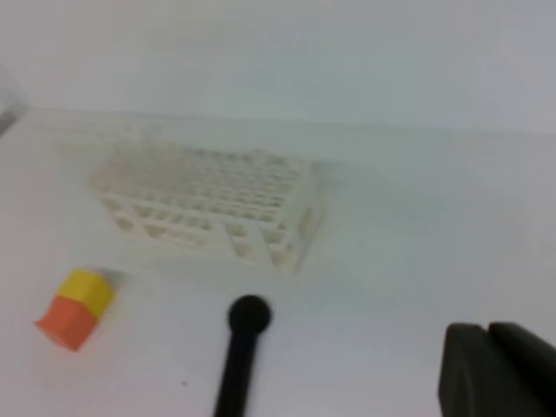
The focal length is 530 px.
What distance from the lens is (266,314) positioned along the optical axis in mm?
506

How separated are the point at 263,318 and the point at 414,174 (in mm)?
240

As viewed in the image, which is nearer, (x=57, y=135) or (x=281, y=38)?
(x=281, y=38)

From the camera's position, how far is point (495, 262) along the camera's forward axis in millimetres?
498

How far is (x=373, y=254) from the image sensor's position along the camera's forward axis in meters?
0.529

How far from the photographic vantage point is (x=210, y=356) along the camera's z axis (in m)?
0.485

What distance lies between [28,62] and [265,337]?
1.871ft

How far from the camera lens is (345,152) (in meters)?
0.638

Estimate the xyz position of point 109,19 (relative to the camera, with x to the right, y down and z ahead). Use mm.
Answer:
(-203, -260, 678)

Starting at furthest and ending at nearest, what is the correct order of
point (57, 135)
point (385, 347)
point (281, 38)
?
point (57, 135) → point (281, 38) → point (385, 347)

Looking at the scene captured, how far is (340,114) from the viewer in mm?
664

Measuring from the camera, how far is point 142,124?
0.764 meters

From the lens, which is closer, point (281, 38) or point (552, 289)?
point (552, 289)

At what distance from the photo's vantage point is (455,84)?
22.93 inches

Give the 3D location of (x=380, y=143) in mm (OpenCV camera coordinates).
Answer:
(135, -96, 636)

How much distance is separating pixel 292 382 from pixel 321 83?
36.0cm

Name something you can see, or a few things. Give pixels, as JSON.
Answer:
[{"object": "white grid rack", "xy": [217, 204]}]

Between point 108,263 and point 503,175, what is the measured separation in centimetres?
43.7
